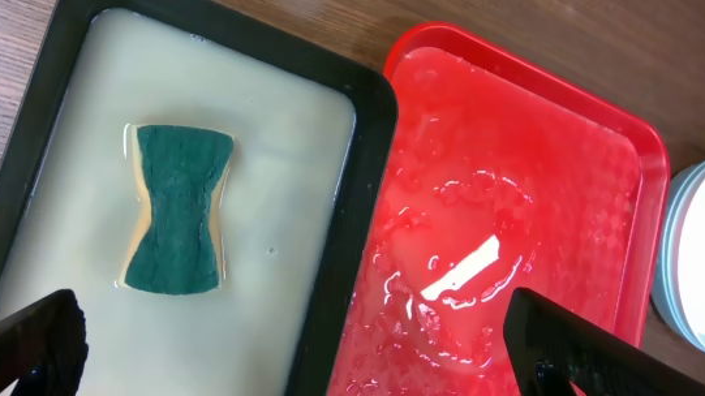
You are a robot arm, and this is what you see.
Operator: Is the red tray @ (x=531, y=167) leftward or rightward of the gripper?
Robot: right
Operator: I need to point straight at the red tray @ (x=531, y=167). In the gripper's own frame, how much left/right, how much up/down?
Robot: right by 0.188 m and down by 0.079 m
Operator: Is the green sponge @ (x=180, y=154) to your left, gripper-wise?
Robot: yes
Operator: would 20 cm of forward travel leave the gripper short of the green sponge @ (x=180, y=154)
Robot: no
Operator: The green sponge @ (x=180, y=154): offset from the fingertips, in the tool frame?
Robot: left by 0.059 m, down by 0.020 m and forward by 0.127 m
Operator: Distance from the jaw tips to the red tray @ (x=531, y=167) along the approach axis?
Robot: around 0.229 m
